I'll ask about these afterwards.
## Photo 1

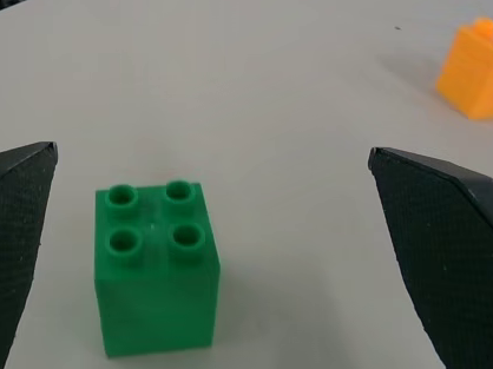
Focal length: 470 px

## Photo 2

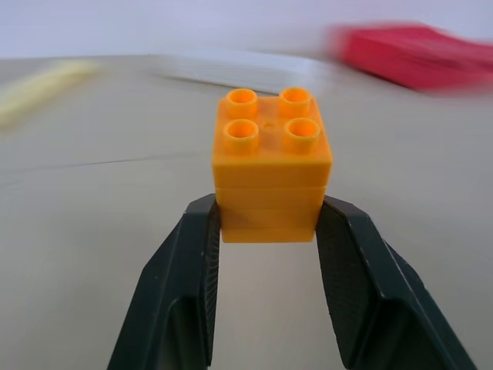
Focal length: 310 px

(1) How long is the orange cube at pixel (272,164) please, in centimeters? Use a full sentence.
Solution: At its longest, the orange cube at pixel (272,164) measures roughly 4.7 cm.
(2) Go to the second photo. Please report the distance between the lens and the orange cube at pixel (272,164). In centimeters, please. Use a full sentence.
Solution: The distance from the camera to the orange cube at pixel (272,164) is 7.9 cm.
